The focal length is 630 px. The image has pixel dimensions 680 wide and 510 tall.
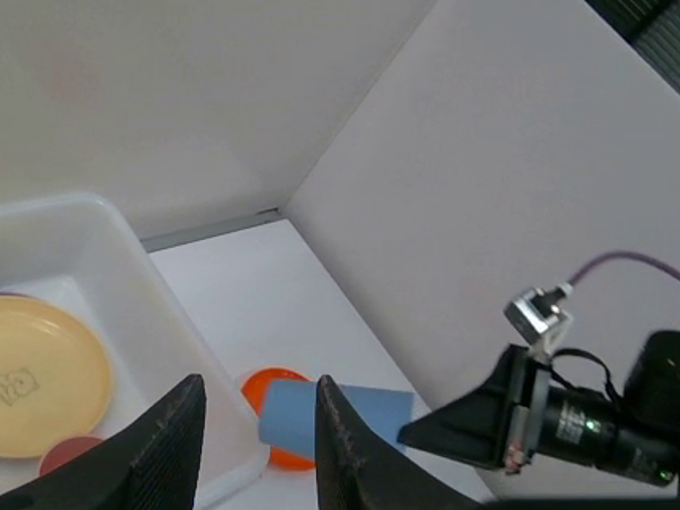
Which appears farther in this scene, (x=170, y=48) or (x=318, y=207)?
(x=318, y=207)

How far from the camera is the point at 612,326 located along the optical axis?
84.5 cm

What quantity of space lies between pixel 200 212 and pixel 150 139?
241 mm

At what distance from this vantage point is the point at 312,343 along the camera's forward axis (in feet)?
3.165

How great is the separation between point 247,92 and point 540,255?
1.477 ft

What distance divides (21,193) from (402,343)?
2.098ft

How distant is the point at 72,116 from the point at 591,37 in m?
0.607

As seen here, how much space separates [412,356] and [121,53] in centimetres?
66.5

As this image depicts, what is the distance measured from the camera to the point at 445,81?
0.922 m

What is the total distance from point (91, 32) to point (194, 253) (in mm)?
437

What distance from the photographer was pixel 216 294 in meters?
0.920

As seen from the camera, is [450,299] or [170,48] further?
[450,299]

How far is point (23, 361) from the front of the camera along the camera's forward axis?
656 mm

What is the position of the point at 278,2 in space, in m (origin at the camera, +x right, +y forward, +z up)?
(-0.068, 0.694, 0.272)

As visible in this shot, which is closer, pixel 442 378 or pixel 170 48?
pixel 170 48

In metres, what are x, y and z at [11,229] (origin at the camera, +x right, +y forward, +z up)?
(-0.368, 0.673, 0.030)

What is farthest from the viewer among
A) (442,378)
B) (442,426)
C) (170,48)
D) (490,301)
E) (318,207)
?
(318,207)

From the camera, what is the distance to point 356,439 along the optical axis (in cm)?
10.1

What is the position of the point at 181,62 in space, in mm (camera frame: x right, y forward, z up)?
(-170, 672, 205)

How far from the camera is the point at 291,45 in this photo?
30.42 inches

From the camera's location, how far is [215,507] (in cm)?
70.4

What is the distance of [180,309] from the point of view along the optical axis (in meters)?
0.710

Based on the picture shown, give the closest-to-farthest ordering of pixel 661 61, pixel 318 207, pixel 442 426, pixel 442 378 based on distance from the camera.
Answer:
1. pixel 442 426
2. pixel 442 378
3. pixel 318 207
4. pixel 661 61
